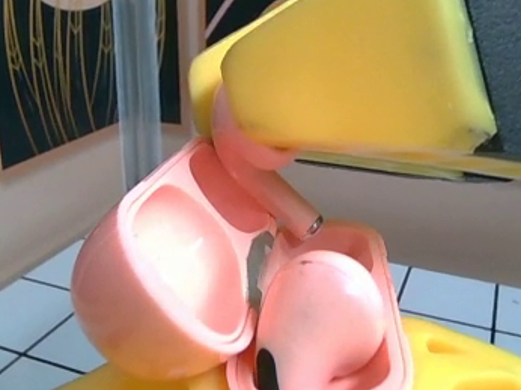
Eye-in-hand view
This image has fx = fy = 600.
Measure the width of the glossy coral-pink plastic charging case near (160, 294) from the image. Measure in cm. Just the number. 2.1
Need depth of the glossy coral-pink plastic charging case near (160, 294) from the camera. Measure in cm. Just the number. 5.7
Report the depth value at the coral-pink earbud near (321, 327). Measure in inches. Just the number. 2.5
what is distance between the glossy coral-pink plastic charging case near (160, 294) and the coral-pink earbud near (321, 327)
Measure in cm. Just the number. 1.7
